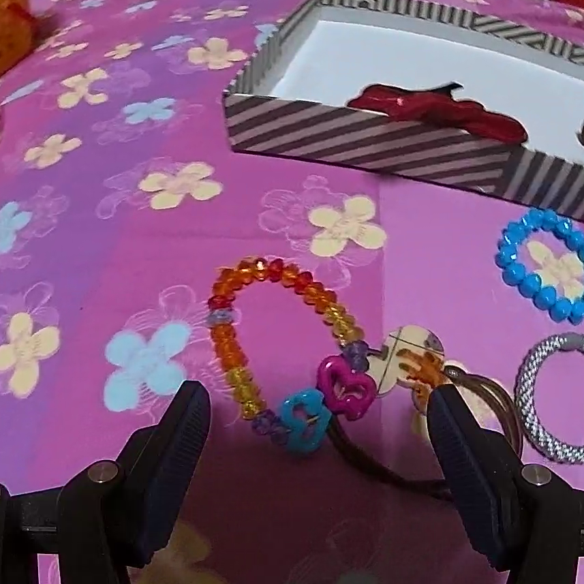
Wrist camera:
Question: Is the magenta charm at (345, 388) small enough across to fit a 1cm opening? Write 1 for yes and 0 for no.
Answer: 0

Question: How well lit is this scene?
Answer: Rather dim, darker near the bottom

Question: Where along the depth axis is the object at (432, 108), counting from the camera in centimeters? Digits only.
Answer: 17.1

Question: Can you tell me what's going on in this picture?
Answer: A two-fingered gripper is poised over several bracelets lying on a flowery pink and purple cloth, with an open box behind them.

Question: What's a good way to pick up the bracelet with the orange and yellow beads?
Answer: Pinch the beads gently and lift slowly

